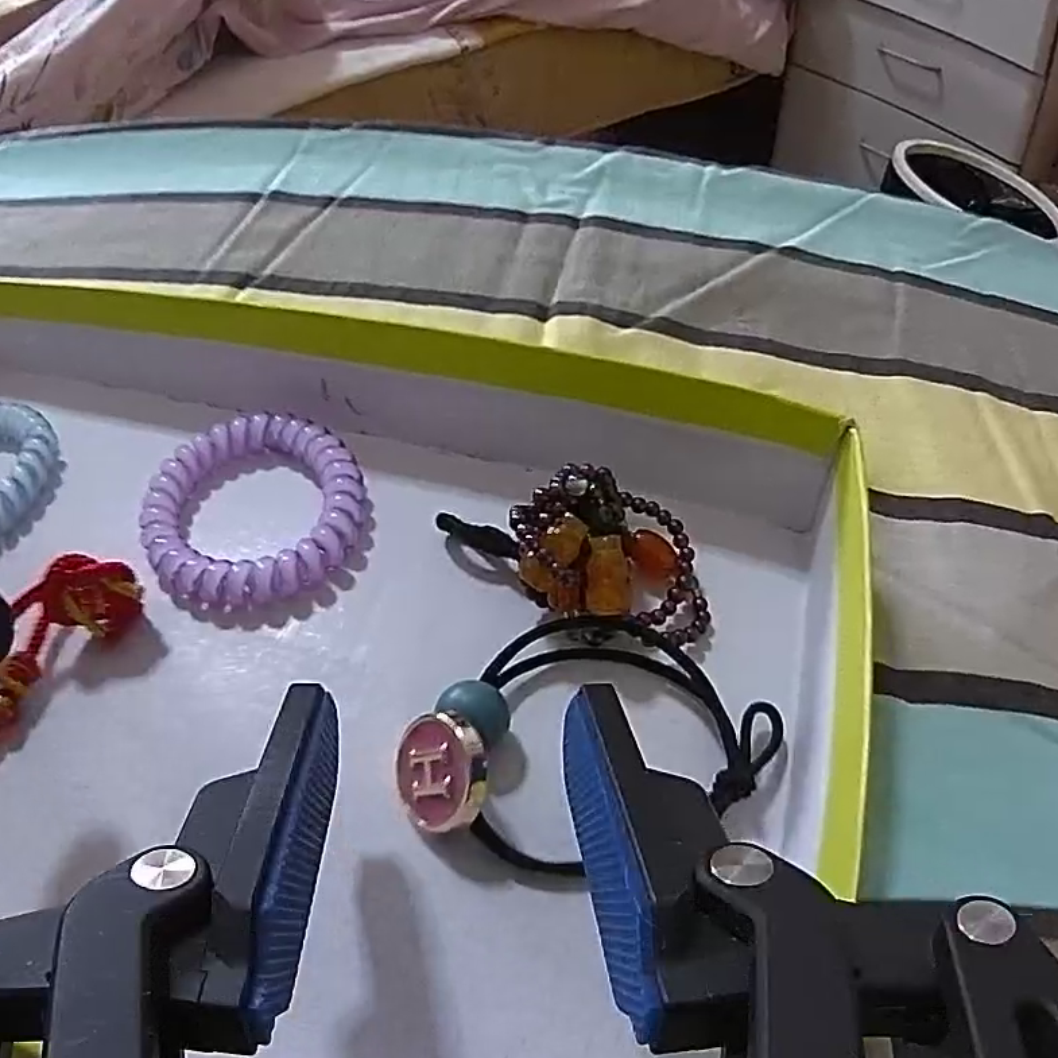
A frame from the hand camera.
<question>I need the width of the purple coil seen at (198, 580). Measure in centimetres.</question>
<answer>5.1</answer>
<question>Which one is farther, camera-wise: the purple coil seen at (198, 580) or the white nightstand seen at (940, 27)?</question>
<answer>white nightstand</answer>
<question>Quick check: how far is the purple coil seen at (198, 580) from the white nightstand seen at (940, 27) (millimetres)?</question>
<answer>1134</answer>
